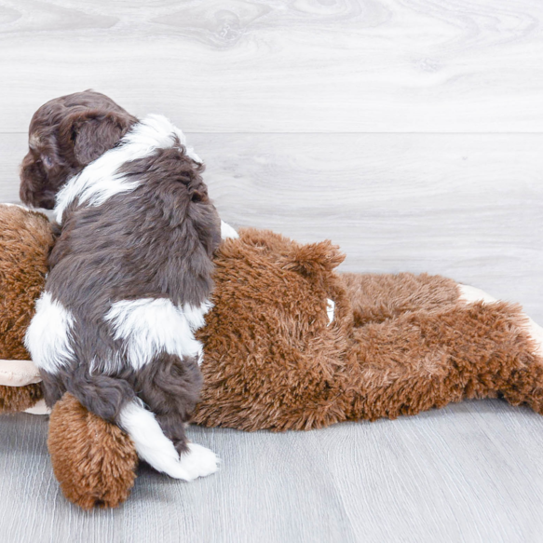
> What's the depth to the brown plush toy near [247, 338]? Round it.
Roughly 0.64m.
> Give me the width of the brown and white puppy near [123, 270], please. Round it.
Roughly 0.11m.
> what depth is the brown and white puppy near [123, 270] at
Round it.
Roughly 0.58m.
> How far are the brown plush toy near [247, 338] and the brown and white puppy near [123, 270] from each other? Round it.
Roughly 0.12m.
